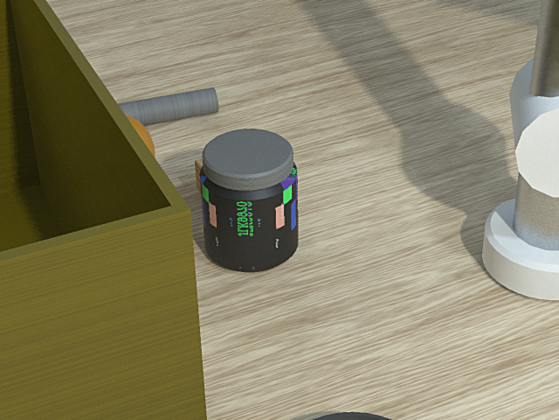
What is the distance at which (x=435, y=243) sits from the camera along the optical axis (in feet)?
3.170

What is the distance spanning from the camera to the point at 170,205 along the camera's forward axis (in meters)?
0.635

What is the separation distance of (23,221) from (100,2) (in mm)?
439

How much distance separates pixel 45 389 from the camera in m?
0.653

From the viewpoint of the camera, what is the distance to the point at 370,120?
3.706 ft

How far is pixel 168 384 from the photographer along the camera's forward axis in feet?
2.266

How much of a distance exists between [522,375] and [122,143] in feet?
1.109

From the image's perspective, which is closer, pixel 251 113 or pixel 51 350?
pixel 51 350

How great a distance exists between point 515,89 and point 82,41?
0.565 meters

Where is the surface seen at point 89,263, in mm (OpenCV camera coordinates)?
(-100, 28, 620)

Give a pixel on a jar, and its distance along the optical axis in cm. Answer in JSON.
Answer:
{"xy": [249, 199], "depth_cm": 89.2}

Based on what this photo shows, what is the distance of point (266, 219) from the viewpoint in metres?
0.905

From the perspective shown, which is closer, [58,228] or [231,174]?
[231,174]

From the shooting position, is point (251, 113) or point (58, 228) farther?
point (251, 113)

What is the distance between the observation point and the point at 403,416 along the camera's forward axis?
80.6 centimetres

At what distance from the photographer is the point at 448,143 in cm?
109.3

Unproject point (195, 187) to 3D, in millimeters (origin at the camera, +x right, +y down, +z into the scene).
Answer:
(-75, -20, 1041)

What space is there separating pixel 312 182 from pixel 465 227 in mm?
146
